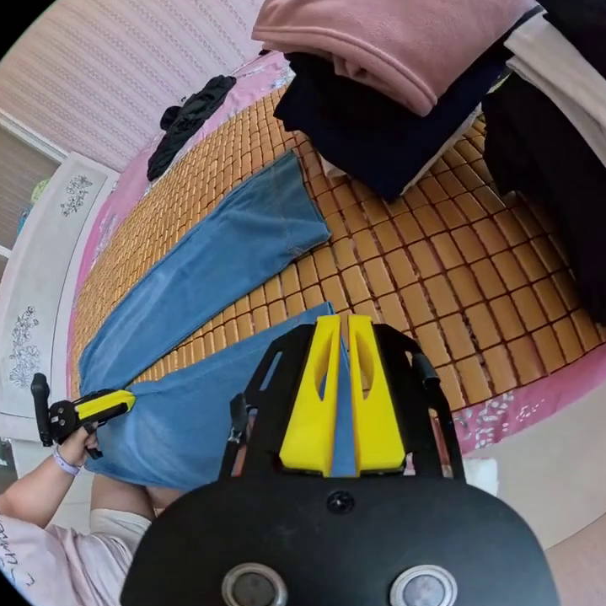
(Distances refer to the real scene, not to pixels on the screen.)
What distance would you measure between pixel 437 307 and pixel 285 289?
162 millimetres

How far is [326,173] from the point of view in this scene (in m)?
0.263

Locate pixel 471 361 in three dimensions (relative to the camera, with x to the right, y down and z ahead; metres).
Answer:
(0.134, 0.047, 0.154)

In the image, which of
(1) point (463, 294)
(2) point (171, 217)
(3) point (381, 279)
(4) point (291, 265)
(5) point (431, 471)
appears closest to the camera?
(5) point (431, 471)

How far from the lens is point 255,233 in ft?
1.013

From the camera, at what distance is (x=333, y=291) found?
236 millimetres

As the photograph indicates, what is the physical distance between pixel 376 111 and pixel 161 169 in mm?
852

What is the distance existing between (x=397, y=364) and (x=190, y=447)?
32.6 centimetres

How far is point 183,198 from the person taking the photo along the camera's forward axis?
1.673ft

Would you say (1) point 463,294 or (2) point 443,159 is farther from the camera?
(2) point 443,159

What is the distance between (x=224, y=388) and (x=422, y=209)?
30.1 cm

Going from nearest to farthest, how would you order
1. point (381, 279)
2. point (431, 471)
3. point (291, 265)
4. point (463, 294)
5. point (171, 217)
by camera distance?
point (431, 471) < point (463, 294) < point (381, 279) < point (291, 265) < point (171, 217)

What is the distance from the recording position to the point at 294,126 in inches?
10.36

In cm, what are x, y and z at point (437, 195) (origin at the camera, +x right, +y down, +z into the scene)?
(13.7, -11.6, 20.9)

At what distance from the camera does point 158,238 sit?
0.525 meters

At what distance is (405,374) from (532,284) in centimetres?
17.8

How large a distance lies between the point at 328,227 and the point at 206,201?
0.318m

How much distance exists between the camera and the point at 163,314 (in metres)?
0.382

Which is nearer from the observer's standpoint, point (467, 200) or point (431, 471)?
point (431, 471)

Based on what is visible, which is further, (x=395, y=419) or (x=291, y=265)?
(x=291, y=265)

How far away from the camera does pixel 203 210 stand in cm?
43.8

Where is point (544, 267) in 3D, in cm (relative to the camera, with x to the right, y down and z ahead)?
(21.1, -3.6, 13.7)

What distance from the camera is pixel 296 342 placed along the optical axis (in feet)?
0.323
